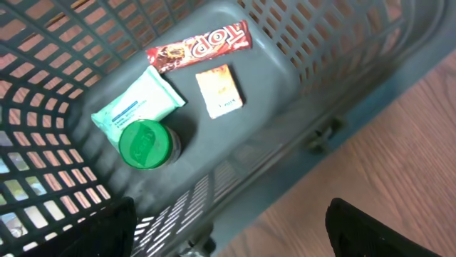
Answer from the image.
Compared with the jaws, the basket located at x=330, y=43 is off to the right.
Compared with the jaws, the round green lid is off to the left.
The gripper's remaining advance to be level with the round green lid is 19.2 centimeters.
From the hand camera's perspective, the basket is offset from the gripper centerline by 4.0 centimeters up.
